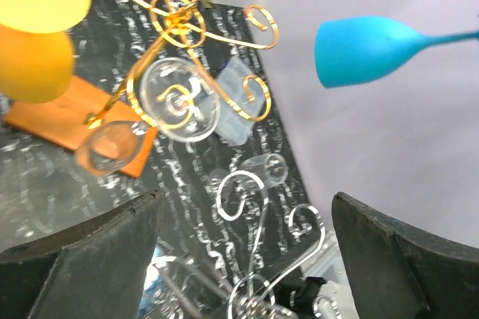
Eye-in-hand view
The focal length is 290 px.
In the approach direction, what's the distance between the fingertips and the wood block at (51, 119)? Use a full sentence.
Along the tool axis, the wood block at (51, 119) sits beyond the tool tip by 25.5 centimeters.
With respect to the gripper, is the wood block at (51, 119) located on the left or on the right? Use a full sentence.
Aligning the TCP with the wood block at (51, 119) requires a shift to the left.
